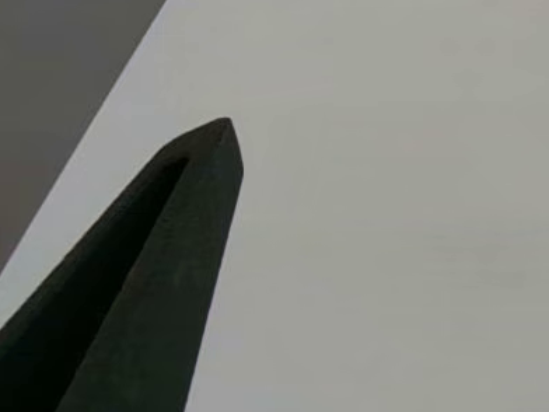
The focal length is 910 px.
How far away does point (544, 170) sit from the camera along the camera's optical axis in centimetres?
41.4

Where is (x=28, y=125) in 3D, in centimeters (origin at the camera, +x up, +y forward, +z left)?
(8.1, 99.2, 23.2)

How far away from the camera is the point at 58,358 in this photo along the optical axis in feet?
0.305

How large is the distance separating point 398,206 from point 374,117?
0.073 metres

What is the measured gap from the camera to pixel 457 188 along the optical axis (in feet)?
1.376

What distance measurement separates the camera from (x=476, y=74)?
0.483m

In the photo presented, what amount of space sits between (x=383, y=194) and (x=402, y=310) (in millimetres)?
74

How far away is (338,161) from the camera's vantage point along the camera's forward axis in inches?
17.83

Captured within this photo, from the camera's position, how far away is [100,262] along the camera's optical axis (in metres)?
0.100

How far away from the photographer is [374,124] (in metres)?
0.471

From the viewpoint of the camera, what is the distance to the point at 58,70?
936 mm

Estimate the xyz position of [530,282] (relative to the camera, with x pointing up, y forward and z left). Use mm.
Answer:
(-32, 365, -105)

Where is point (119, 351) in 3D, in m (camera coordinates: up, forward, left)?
(-0.013, 0.088, 0.013)

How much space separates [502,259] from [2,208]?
0.797 m

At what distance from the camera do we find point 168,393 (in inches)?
3.92

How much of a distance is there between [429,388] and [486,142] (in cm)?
14.9
